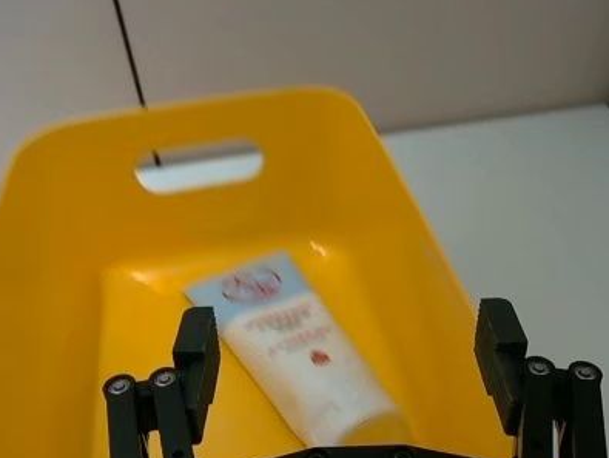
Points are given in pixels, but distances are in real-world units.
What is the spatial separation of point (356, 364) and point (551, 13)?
31.8cm

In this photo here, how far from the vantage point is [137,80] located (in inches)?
17.35

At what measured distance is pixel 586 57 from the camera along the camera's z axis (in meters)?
0.492

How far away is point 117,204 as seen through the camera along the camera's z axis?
1.264 ft

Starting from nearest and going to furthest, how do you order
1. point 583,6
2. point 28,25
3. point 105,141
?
point 105,141, point 28,25, point 583,6

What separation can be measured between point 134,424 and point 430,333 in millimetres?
164

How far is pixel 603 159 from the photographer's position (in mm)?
488

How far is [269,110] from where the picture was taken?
1.203 ft

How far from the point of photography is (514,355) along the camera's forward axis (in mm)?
162

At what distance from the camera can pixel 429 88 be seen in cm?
48.6

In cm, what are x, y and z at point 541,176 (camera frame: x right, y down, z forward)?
(18.6, -4.1, 47.0)

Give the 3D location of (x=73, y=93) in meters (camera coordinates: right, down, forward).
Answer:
(-0.164, -0.096, 0.437)

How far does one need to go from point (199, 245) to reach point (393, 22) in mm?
212

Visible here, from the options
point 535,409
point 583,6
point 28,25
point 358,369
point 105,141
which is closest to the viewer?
point 535,409

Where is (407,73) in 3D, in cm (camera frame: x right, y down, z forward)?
(8.0, -12.0, 47.2)

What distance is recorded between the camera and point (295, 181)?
40.5 cm

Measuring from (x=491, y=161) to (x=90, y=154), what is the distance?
11.89 inches

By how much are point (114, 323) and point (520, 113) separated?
37.5 cm

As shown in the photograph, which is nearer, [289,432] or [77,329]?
[289,432]

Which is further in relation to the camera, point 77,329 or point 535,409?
point 77,329

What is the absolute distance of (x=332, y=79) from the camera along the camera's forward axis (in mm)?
463

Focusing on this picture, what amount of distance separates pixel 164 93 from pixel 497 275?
26.7 cm

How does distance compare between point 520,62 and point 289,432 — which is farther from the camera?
point 520,62
